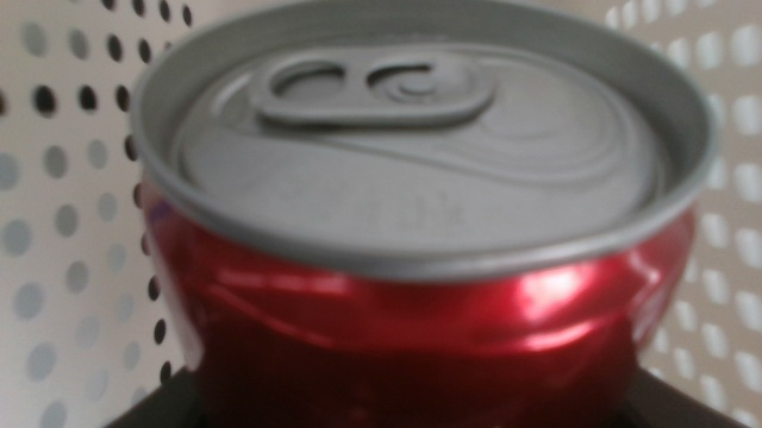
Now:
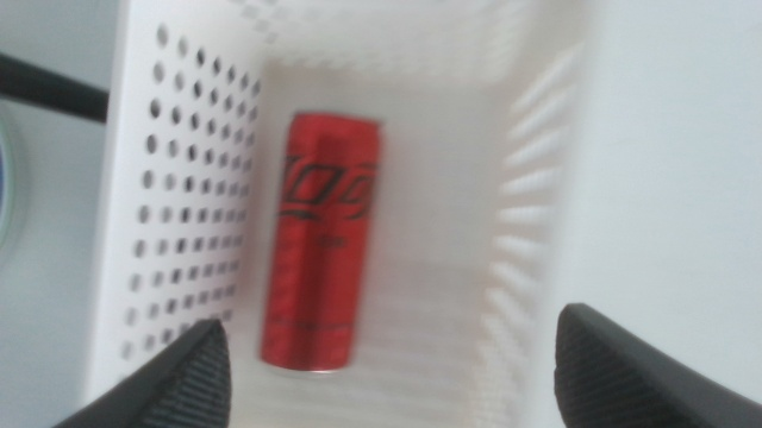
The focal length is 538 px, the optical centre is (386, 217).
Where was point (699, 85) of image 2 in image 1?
out of view
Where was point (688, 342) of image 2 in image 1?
out of view
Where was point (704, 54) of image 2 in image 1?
out of view
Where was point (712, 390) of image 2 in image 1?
on the gripper
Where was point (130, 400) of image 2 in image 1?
on the gripper
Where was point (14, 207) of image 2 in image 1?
out of view
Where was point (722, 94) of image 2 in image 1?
out of view
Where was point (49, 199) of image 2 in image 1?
out of view
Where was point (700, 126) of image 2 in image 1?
out of view
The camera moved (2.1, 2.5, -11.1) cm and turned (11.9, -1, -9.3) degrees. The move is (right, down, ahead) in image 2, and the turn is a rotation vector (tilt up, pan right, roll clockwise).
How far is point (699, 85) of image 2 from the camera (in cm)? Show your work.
Match in image 1: out of view, so can't triangulate
Estimated depth ≈ 31.0 cm
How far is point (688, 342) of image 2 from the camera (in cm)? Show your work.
Match in image 1: out of view, so can't triangulate
Estimated depth ≈ 30.9 cm
